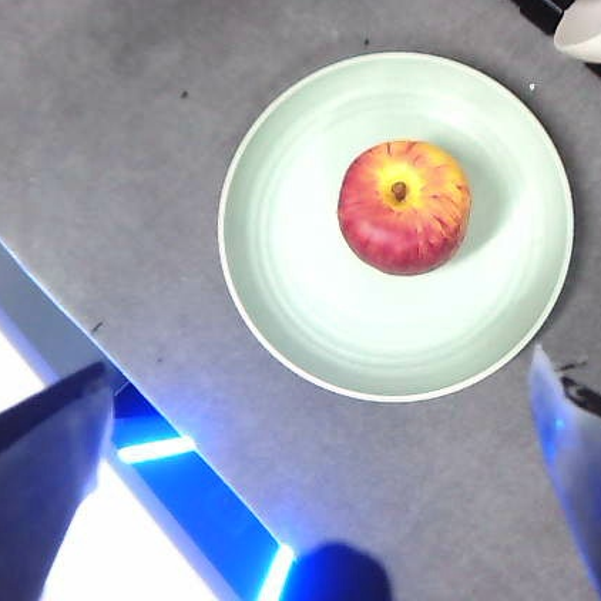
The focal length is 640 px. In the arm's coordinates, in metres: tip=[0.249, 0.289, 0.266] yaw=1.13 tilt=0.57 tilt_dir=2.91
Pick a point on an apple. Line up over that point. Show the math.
Apple: pixel (405, 191)
Where the gripper would land: (375, 377)
Gap right in the image ~ 0.017 m
Gap up in the image ~ 0.093 m
Image right, in the arm's axes = (cos(yaw), sin(yaw)) = (cos(1.13), sin(1.13)) = (0.427, 0.904)
Image up, in the arm's axes = (-sin(yaw), cos(yaw)) = (-0.904, 0.427)
Move = gap right * image right + gap up * image up = 0.017 * (0.427, 0.904) + 0.093 * (-0.904, 0.427) = (-0.077, 0.055) m
Goal = tip + move = (0.249, 0.289) + (-0.077, 0.055) = (0.172, 0.344) m
Length of the move = sqrt((-0.077)**2 + 0.055**2) = 0.095 m
Already lined up (within 0.02 m)? 0.095 >= 0.02, so no
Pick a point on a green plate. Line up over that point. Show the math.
Green plate: pixel (366, 333)
Where the gripper would land: (375, 377)
Gap right in the image ~ -0.006 m
Gap up in the image ~ 0.026 m
Image right, in the arm's axes = (cos(yaw), sin(yaw)) = (cos(1.13), sin(1.13)) = (0.427, 0.904)
Image up, in the arm's axes = (-sin(yaw), cos(yaw)) = (-0.904, 0.427)
Move = gap right * image right + gap up * image up = -0.006 * (0.427, 0.904) + 0.026 * (-0.904, 0.427) = (-0.026, 0.006) m
Goal = tip + move = (0.249, 0.289) + (-0.026, 0.006) = (0.223, 0.295) m
Length of the move = sqrt((-0.026)**2 + 0.006**2) = 0.027 m
Already lined up (within 0.02 m)? 0.027 >= 0.02, so no
